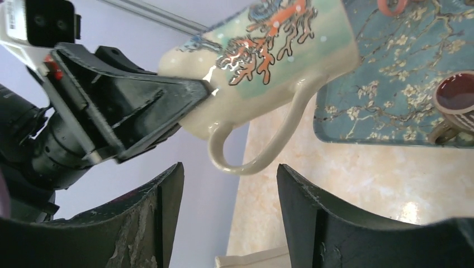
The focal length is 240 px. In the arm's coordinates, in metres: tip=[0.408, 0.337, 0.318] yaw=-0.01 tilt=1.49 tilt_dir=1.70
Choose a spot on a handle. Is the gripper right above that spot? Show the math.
Handle: at (308, 85)
Where the gripper would land: (460, 218)
Error right in the picture ≈ 0.039 m (as if seen from straight overhead; perspective puts the point's pixel left of the landing spot)
Error up in the picture ≈ 0.053 m
Picture right, in the arm's axes = (cos(yaw), sin(yaw)) = (cos(-0.01), sin(-0.01)) = (1.000, -0.010)
Picture up, in the arm's axes = (-sin(yaw), cos(yaw)) = (0.010, 1.000)
Move = error right × picture right + error up × picture up = 0.039 × (1.000, -0.010) + 0.053 × (0.010, 1.000) = (0.040, 0.053) m
New position = tip + move = (0.408, 0.337) + (0.040, 0.053) = (0.448, 0.390) m
Length of the move = √(0.040² + 0.053²) = 0.066 m
Lined up (within 0.02 m)? 0.066 ≥ 0.02, so no
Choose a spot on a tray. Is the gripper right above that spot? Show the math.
Tray: at (375, 110)
Where the gripper would land: (460, 218)
Error right in the picture ≈ -0.039 m
Error up in the picture ≈ 0.173 m
Picture right, in the arm's axes = (cos(yaw), sin(yaw)) = (cos(-0.01), sin(-0.01)) = (1.000, -0.010)
Picture up, in the arm's axes = (-sin(yaw), cos(yaw)) = (0.010, 1.000)
Move = error right × picture right + error up × picture up = -0.039 × (1.000, -0.010) + 0.173 × (0.010, 1.000) = (-0.037, 0.173) m
New position = tip + move = (0.408, 0.337) + (-0.037, 0.173) = (0.371, 0.510) m
Length of the move = √((-0.037)² + 0.173²) = 0.177 m
Lined up (within 0.02 m)? 0.177 ≥ 0.02, so no
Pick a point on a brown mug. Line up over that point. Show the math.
Brown mug: at (453, 97)
Where the gripper would land: (460, 218)
Error right in the picture ≈ 0.069 m (as if seen from straight overhead; perspective puts the point's pixel left of the landing spot)
Error up in the picture ≈ 0.088 m
Picture right, in the arm's axes = (cos(yaw), sin(yaw)) = (cos(-0.01), sin(-0.01)) = (1.000, -0.010)
Picture up, in the arm's axes = (-sin(yaw), cos(yaw)) = (0.010, 1.000)
Move = error right × picture right + error up × picture up = 0.069 × (1.000, -0.010) + 0.088 × (0.010, 1.000) = (0.070, 0.087) m
New position = tip + move = (0.408, 0.337) + (0.070, 0.087) = (0.478, 0.424) m
Length of the move = √(0.070² + 0.087²) = 0.112 m
Lined up before the move (within 0.02 m)? 0.112 ≥ 0.02, so no
